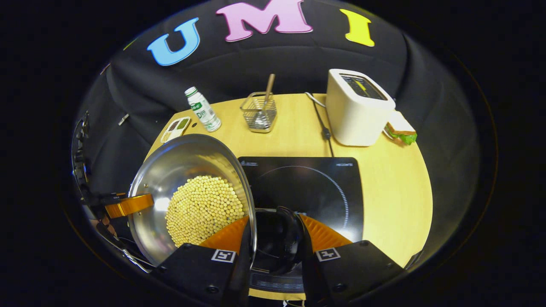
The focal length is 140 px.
Using depth, how far is point [337, 84] from the pot at [192, 187]? I need it in inches. Tell me briefly. 14.8 inches
Using depth, how far is point [374, 163] from point [329, 129]? I need it in inches. Tell me briefly. 6.3 inches
Using depth, how far is point [317, 102] from point [290, 236]? I need it in inches. Tell me briefly. 18.1 inches
Using depth, how far is point [326, 144] from point [190, 144]? I need it in inches. Tell me briefly. 11.5 inches
Point [326, 144] — depth? I need it in inches. Answer in a sentence. It's roughly 12.6 inches from the lens.
In terms of depth, which comes first from the camera: point [290, 236] or the pot at [192, 187]? Answer in a sentence. That would be point [290, 236].
how far away is point [374, 163] from the camera in this shot
I need it in inches. Tell me briefly. 10.5 inches or so.
